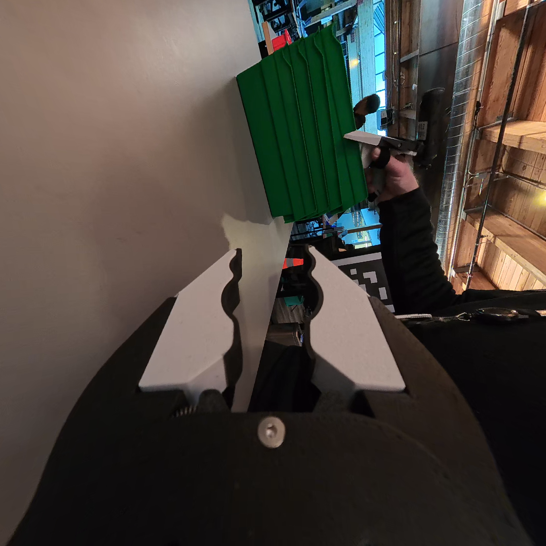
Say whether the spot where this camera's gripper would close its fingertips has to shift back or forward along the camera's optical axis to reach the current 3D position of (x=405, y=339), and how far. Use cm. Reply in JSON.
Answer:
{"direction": "back", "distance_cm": 7.7}

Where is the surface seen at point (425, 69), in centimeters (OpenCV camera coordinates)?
(221.8, -296.3, 333.6)

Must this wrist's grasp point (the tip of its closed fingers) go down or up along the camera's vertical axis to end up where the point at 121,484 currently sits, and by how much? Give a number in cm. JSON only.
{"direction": "down", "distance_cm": 5.4}

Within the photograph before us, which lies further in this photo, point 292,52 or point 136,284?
point 292,52

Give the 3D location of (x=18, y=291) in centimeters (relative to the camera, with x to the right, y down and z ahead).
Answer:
(-11.7, 0.9, 10.6)

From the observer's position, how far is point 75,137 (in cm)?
13.9

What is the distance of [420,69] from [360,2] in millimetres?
3311

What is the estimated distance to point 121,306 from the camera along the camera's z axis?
0.497ft

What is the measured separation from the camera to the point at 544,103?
2.644 m

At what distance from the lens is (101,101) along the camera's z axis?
158 mm

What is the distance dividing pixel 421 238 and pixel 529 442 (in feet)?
1.337

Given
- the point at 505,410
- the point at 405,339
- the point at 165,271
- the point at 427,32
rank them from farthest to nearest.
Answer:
the point at 427,32 → the point at 505,410 → the point at 165,271 → the point at 405,339

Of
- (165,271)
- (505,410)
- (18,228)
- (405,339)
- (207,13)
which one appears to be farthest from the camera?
(207,13)

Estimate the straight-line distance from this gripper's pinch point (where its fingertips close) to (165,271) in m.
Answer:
0.101

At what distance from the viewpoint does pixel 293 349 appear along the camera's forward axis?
42.7 centimetres

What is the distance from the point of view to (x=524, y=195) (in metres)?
3.121

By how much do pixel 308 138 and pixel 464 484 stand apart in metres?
0.486

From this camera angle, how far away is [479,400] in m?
0.235

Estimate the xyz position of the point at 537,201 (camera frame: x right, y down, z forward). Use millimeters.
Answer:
(3379, -910, 2925)

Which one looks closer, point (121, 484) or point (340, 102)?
point (121, 484)

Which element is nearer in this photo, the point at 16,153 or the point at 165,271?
the point at 16,153

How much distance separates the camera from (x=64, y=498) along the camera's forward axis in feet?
0.142

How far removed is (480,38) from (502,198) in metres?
2.142

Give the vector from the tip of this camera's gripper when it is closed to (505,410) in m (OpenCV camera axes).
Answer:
(0.223, 0.148, 0.069)

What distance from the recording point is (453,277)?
4.619 meters

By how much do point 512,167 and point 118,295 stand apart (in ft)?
16.096

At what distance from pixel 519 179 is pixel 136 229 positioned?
4.619 meters
